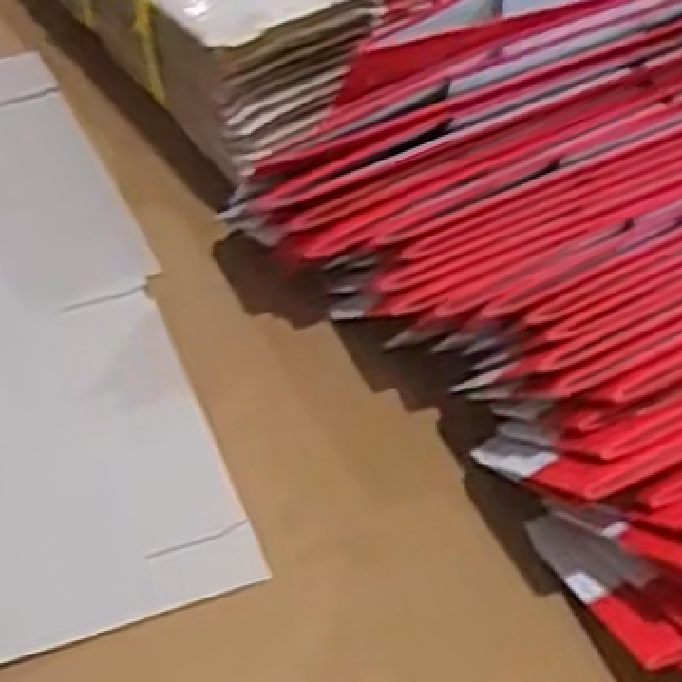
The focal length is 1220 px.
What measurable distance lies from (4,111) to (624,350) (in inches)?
19.10

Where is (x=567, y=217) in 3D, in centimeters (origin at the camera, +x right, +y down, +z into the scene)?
(11.5, -6.3, 62.9)

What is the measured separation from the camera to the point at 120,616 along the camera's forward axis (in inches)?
21.48

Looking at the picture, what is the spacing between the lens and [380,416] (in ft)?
2.08

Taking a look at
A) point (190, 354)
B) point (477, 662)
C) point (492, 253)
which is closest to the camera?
point (477, 662)

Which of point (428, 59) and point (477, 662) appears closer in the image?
point (477, 662)

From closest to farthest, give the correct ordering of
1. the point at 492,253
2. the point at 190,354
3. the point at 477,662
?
the point at 477,662, the point at 492,253, the point at 190,354

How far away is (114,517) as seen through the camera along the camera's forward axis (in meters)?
0.59

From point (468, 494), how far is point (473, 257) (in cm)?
12.0

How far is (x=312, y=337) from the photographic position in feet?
2.22

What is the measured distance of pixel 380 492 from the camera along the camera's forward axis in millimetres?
600

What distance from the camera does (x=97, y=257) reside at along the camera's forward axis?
2.329 feet

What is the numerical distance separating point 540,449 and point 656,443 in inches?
2.47

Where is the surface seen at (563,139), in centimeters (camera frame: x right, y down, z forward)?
(11.9, -10.8, 66.1)

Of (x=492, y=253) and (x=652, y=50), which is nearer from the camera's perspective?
(x=492, y=253)

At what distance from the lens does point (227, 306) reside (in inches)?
27.53

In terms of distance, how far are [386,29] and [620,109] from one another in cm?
13.6

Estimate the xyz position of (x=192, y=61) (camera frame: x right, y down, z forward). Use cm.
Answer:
(-8.2, -15.5, 68.2)

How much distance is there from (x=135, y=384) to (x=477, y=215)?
202 millimetres

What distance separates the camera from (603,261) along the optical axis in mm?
563

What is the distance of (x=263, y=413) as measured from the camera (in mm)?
643

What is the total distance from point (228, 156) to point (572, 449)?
0.30 m
